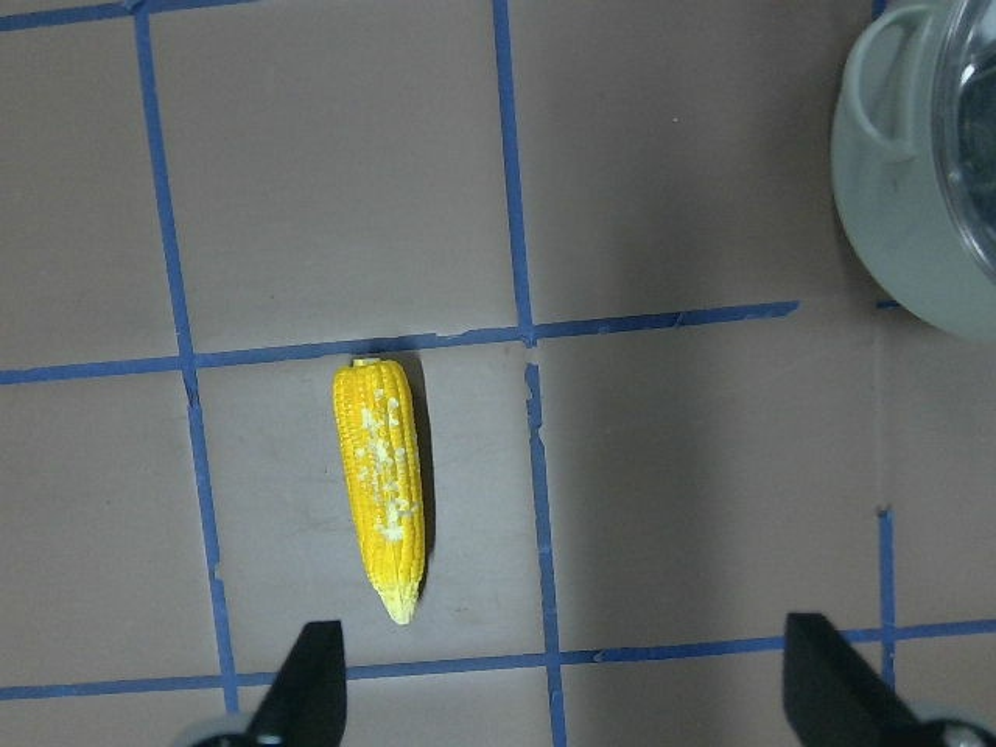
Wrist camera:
Would the horizontal pixel coordinate of the centre be smaller than that of the lid?
yes
Tapping the lid on its right edge sends it which way, away from the centre or toward the centre of the image?
toward the centre
If you spun the picture half a turn, which of the corn or the lid would sit lower in the frame?
the lid
